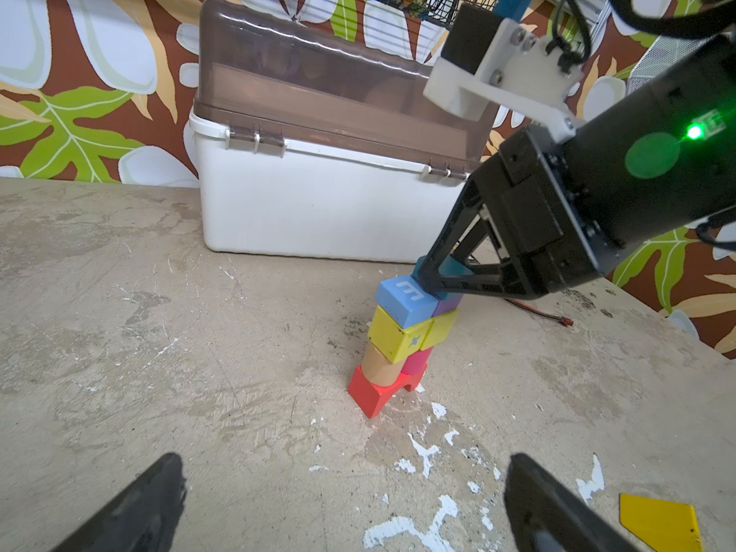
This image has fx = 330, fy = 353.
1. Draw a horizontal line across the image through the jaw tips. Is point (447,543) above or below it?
below
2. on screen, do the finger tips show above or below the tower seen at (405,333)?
below
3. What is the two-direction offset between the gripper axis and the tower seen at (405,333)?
4.2 centimetres to the right, 3.3 centimetres down
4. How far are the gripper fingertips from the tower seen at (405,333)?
about 12.8 centimetres
